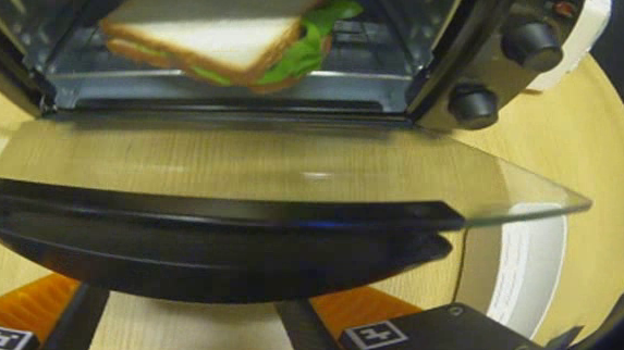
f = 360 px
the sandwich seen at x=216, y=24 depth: 20 cm.
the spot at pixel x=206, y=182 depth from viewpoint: 24 cm.
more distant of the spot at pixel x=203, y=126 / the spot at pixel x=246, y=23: The spot at pixel x=203, y=126.
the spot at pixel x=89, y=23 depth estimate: 24 cm.
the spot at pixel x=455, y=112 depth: 23 cm.
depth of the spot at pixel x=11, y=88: 19 cm.
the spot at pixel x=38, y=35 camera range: 19 cm.
